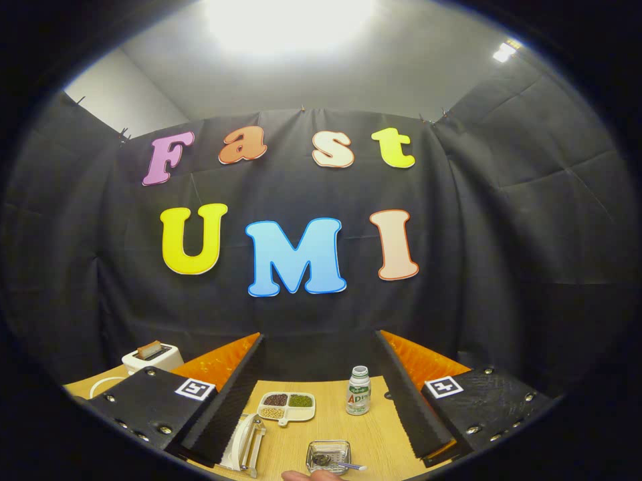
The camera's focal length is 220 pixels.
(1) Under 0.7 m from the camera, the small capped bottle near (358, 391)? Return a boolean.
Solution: True
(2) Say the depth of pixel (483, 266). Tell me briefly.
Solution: Roughly 0.650 m.
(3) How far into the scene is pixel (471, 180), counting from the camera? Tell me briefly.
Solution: Close to 0.719 m.
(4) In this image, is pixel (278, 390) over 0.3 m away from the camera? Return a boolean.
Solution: True
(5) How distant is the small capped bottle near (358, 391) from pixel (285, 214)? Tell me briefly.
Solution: Roughly 0.649 m in a straight line.
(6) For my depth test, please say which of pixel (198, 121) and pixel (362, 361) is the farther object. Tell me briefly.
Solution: That would be pixel (198, 121).
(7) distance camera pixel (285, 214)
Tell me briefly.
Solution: Pixel (285, 214) sits about 0.747 m away.
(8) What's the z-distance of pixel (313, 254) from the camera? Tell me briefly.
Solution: Depth: 0.730 m.
